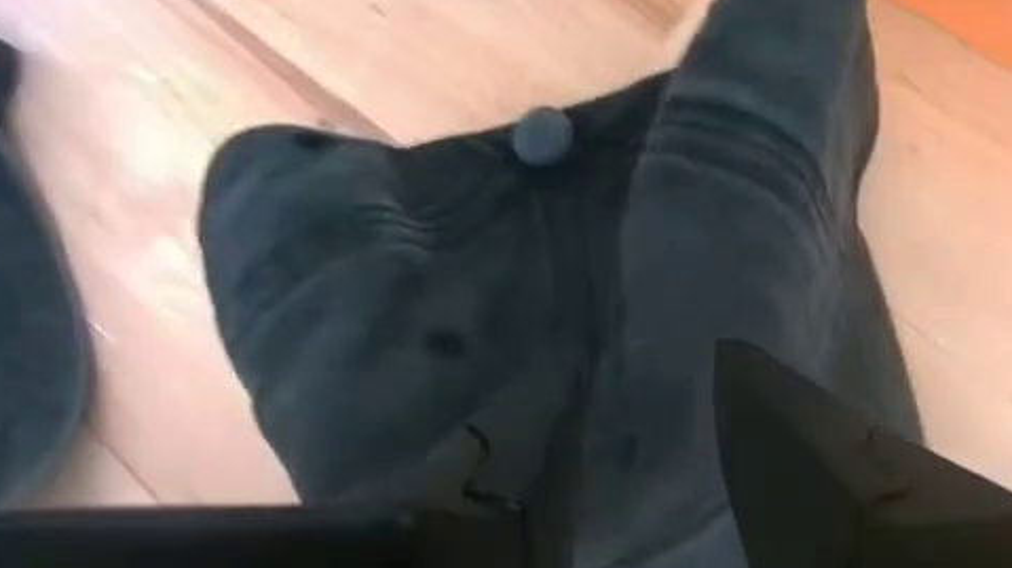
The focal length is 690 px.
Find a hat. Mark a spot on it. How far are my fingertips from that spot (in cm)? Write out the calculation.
Where the fingertips would meet: at (657, 363), depth ≈ 10.9 cm
Hat: at (457, 269), depth ≈ 18.1 cm
Ahead = object depth - fingertip depth = 18.1 - 10.9 = 7.2 cm
Right of the fingertips ≈ -4.6 cm
Down from the fingertips ≈ -1.3 cm
Distance = √(ahead² + right² + down²) = √(7.2² + (-4.6)² + (-1.3)²) = 8.6 cm
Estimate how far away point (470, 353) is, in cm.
16.3
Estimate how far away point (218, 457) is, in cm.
21.3
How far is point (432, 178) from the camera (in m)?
0.196
